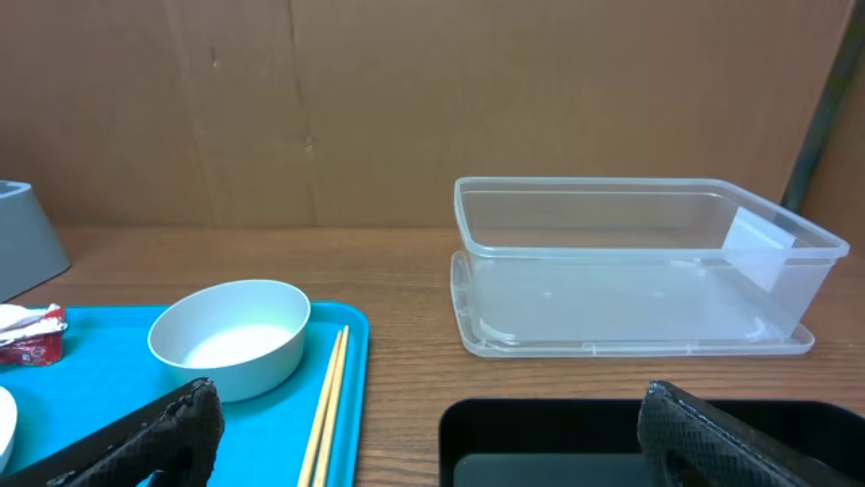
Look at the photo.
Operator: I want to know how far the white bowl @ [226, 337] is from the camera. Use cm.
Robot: 39.4 centimetres.
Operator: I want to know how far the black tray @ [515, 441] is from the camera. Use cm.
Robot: 28.7 centimetres.
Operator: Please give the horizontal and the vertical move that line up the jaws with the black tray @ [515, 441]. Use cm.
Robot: Right 5.6 centimetres / down 16.8 centimetres.
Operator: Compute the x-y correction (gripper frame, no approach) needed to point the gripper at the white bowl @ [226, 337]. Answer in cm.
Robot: Left 18.4 centimetres / down 17.1 centimetres.
